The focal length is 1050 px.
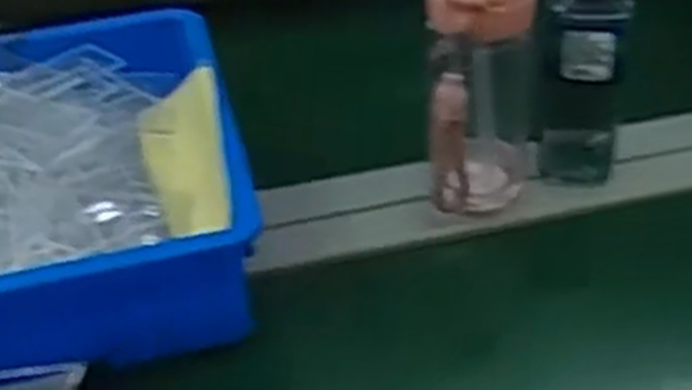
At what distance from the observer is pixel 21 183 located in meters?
0.65

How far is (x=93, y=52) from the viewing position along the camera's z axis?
769mm

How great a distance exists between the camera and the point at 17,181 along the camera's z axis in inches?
25.49

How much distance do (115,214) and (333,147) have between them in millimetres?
436

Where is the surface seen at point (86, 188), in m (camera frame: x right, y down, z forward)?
(-0.155, -0.003, 0.655)

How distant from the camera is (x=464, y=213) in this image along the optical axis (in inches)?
28.59

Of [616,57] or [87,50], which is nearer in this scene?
[616,57]

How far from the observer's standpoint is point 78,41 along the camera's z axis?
2.564 feet

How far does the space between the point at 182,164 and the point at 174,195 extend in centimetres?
2.2

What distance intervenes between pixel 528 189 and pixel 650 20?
543mm

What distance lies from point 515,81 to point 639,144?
0.13 meters

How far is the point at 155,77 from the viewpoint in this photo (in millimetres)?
758

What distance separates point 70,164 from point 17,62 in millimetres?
136

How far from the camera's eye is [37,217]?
63.4 centimetres

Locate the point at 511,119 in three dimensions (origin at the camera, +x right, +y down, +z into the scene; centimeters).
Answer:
(11.1, -5.0, 69.8)

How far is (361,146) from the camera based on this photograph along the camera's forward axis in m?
1.05

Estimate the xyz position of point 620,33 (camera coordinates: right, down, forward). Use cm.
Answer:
(17.9, -10.4, 67.8)

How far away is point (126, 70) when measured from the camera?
2.488 feet

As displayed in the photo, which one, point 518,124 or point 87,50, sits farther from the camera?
point 87,50

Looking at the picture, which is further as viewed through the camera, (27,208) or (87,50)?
(87,50)

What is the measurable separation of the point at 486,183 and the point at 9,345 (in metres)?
0.33
